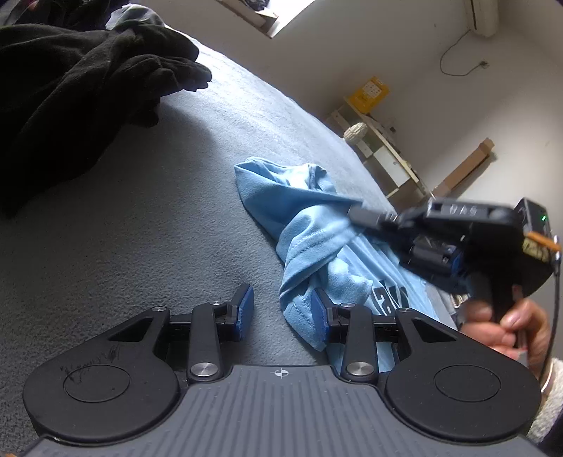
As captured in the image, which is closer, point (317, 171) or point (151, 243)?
point (151, 243)

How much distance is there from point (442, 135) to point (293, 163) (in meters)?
1.83

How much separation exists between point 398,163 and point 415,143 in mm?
521

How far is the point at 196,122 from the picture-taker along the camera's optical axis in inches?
9.11

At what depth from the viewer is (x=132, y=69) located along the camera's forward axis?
0.10 metres

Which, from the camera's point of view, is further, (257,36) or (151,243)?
(257,36)

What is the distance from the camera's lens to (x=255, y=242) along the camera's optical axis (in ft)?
0.59

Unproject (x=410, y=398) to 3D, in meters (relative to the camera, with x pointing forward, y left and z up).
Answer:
(0.045, -0.029, -0.037)

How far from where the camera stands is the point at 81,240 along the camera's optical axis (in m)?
0.09

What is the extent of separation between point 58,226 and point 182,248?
6.7 centimetres

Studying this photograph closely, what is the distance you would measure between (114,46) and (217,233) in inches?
5.00

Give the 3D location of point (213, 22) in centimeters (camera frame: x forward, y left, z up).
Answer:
(91.8, 32.3, 98.8)

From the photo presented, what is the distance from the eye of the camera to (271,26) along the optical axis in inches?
45.15

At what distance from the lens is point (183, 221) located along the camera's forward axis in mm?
146

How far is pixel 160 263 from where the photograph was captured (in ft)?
0.39

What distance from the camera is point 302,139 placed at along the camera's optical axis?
0.50 m

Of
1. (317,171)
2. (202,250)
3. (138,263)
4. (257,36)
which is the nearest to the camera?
(138,263)

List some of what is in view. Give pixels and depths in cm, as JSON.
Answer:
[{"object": "wooden shelf", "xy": [384, 152], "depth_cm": 147.4}, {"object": "grey bed cover", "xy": [140, 217], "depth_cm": 12.4}, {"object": "yellow box", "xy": [369, 92], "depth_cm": 150.9}]
